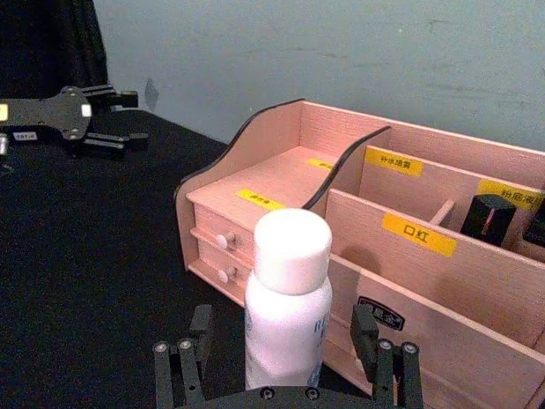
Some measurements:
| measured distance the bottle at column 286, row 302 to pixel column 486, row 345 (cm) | 10.9 |
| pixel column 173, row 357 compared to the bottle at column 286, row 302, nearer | pixel column 173, row 357 |
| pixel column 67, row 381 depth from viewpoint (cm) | 24.1 |
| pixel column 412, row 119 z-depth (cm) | 40.5 |
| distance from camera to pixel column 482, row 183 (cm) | 25.7 |
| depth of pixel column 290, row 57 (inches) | 19.3 |
